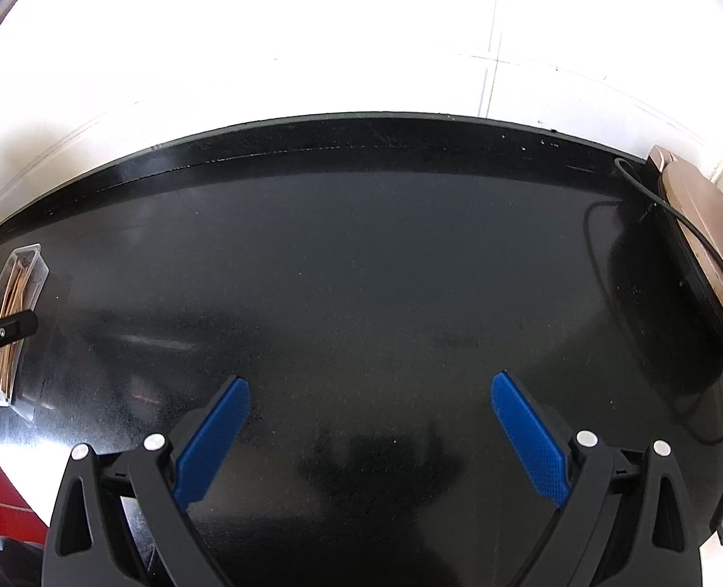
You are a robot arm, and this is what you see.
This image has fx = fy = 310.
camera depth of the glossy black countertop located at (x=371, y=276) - 22.8 cm
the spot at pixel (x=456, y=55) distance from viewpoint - 22.6 cm
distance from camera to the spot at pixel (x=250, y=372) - 19.5 cm
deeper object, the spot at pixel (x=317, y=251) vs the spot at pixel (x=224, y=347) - the spot at pixel (x=317, y=251)
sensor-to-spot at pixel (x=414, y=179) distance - 28.3 cm
